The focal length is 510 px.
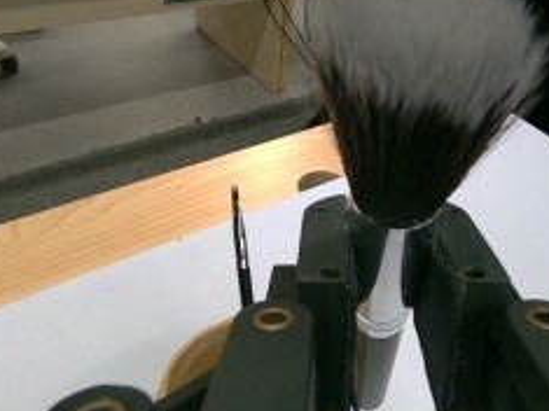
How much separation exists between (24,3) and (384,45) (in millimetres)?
1374

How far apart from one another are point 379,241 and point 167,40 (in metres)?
2.066

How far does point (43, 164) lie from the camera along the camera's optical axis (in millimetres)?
1417

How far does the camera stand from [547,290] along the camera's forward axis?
356 mm

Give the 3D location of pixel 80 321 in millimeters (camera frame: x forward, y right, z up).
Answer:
(319, -116, -70)

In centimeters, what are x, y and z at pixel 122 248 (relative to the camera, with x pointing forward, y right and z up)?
(39.2, -11.1, -3.2)

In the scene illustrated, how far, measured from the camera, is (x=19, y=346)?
305mm

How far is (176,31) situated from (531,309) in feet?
7.136

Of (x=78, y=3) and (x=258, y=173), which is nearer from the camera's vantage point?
(x=258, y=173)

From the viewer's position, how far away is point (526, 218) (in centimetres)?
41.6

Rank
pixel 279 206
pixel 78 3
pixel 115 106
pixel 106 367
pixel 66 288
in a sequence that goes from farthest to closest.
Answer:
pixel 115 106, pixel 78 3, pixel 279 206, pixel 66 288, pixel 106 367

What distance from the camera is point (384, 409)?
283 mm

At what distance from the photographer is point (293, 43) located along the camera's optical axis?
1.684 metres

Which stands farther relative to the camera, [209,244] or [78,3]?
[78,3]

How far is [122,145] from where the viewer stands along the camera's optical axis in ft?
4.912

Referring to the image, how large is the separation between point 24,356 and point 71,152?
1.249m

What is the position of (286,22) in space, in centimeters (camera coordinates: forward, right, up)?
(162.4, 4.1, 58.4)

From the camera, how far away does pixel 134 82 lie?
1.760 meters

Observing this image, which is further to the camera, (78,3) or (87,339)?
(78,3)

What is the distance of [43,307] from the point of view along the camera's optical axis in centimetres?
32.6

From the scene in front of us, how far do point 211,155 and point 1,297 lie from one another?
118.7 cm

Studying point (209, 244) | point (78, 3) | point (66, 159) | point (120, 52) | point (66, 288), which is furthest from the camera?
point (120, 52)

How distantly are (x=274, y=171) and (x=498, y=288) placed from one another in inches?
15.88
